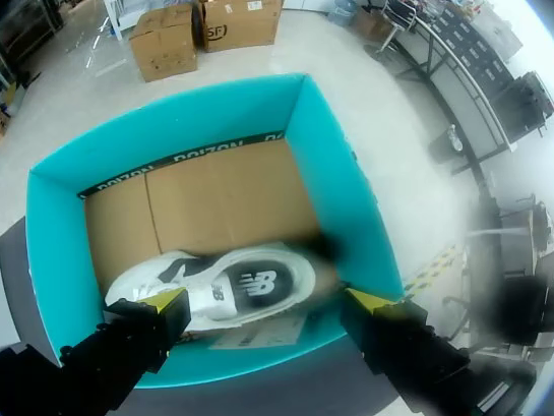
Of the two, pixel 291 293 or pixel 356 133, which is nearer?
pixel 291 293

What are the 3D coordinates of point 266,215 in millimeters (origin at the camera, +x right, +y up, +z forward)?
(-16, -11, 336)

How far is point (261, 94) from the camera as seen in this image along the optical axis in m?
0.245

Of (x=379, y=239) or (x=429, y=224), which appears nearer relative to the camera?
(x=379, y=239)

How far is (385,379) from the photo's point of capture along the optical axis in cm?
30.0

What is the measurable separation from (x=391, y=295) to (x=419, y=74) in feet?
9.353

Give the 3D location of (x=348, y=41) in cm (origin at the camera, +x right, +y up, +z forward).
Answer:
(78.4, 179.9, 170.3)

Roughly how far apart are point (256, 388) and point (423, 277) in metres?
1.528

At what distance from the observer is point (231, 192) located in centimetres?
33.5

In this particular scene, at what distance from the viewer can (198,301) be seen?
0.695 ft

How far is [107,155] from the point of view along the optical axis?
0.224 m

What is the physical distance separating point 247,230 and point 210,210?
6.5 centimetres

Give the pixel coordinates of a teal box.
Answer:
(62, 233)

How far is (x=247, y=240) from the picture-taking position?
32.3 centimetres

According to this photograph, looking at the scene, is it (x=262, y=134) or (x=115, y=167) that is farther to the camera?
(x=262, y=134)

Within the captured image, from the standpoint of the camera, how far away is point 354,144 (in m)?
1.357

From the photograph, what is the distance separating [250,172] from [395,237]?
1.259m

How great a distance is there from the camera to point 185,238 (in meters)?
0.307
